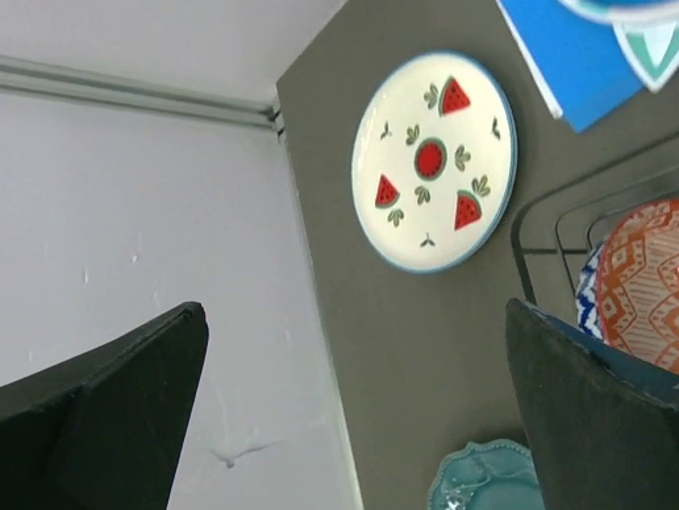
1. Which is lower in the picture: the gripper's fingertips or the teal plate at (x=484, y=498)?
The teal plate at (x=484, y=498).
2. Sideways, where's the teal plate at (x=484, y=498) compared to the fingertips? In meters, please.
0.116m right.
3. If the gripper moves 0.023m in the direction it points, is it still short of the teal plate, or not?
Yes.
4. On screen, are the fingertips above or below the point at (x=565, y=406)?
Above.
